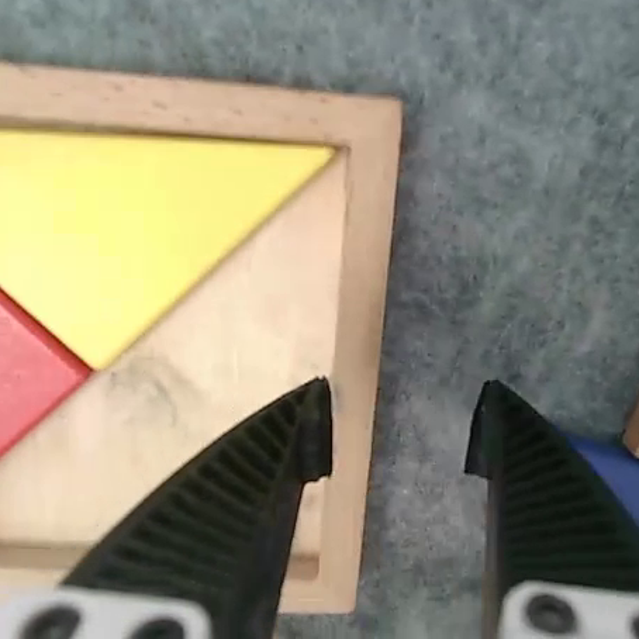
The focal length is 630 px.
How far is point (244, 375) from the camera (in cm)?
14.7
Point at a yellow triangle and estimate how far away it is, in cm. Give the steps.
Location: (95, 230)
Edges: (115, 354), (126, 135)
Size in pixels = √((126 - 115)² + (354 - 135)²) = 219 px
True size ≈ 4.6 cm
Distance from the camera = focal length × true size / size in pixels = 630 × 4.6 / 219 = 13.2 cm
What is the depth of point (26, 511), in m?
0.151
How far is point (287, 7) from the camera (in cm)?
13.2
